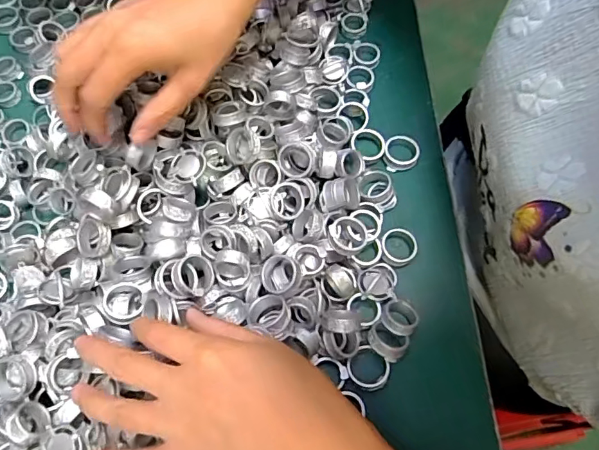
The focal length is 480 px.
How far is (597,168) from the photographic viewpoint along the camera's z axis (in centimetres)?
24.6

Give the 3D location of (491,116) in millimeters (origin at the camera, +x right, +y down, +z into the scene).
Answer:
(119, -67, 299)

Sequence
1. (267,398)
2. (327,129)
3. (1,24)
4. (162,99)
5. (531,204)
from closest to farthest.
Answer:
1. (267,398)
2. (531,204)
3. (162,99)
4. (327,129)
5. (1,24)

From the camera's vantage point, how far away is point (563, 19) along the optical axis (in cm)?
25.0

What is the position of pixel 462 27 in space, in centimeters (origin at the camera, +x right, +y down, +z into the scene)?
(45.4, -55.0, 134.6)

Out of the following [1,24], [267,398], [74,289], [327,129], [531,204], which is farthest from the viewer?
[1,24]

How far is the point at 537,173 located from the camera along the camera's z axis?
26.9 cm

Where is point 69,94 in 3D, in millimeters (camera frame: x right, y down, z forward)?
(-143, -81, 301)

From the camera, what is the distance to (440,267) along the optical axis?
36.1 cm

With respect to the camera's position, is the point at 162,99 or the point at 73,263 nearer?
the point at 162,99

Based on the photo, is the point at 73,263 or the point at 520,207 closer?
the point at 520,207

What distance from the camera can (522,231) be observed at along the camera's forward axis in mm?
280

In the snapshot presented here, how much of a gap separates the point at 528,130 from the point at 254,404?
0.21 m

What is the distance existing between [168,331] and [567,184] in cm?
22.4

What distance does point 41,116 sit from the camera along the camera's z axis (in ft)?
1.34

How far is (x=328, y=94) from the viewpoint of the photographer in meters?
0.40

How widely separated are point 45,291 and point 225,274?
0.408 feet

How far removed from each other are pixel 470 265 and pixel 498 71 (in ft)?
0.63

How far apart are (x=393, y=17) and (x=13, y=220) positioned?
36.4 cm

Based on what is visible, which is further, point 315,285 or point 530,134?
point 315,285

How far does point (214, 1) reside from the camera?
0.29 m

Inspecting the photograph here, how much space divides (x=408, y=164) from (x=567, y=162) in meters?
0.14

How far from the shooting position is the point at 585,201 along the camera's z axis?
246 millimetres
